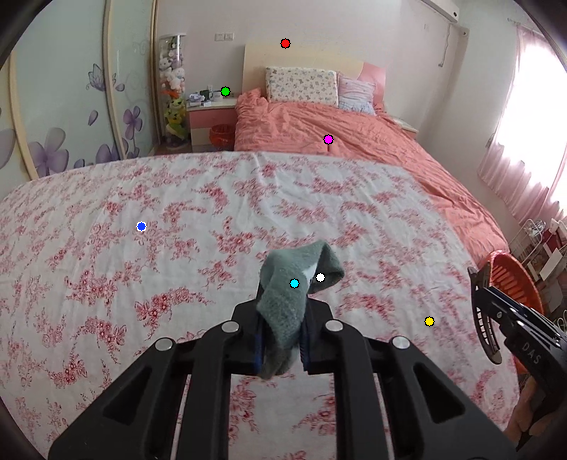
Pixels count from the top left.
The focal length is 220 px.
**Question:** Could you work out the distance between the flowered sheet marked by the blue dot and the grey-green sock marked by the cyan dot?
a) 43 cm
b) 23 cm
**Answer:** b) 23 cm

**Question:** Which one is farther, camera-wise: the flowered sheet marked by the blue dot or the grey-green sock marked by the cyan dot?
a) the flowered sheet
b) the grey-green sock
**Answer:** a) the flowered sheet

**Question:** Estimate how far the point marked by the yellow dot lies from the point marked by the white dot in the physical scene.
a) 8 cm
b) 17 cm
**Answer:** b) 17 cm

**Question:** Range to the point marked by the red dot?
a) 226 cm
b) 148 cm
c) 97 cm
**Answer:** b) 148 cm

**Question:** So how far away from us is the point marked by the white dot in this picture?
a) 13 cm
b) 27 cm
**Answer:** a) 13 cm

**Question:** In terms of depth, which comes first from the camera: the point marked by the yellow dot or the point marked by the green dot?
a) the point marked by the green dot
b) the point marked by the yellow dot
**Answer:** b) the point marked by the yellow dot

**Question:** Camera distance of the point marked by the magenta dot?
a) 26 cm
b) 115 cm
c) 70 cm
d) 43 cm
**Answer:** b) 115 cm

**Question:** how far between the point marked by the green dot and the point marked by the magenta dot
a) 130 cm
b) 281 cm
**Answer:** a) 130 cm

